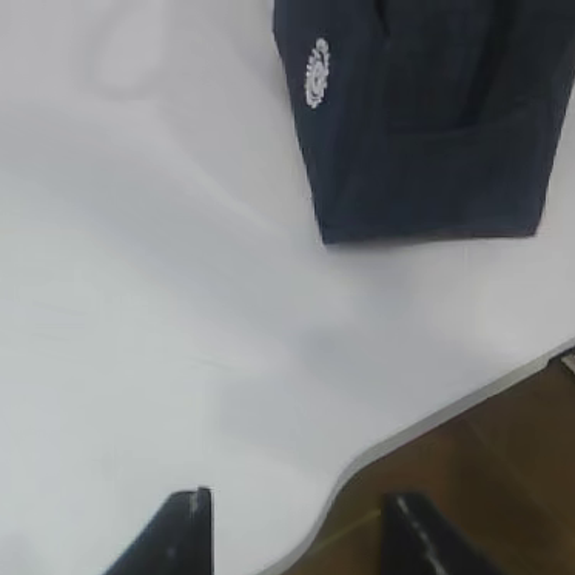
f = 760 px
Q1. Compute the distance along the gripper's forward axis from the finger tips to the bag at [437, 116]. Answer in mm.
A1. Around 270mm forward.

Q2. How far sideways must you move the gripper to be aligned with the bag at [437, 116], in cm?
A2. Just about 6.8cm to the right.

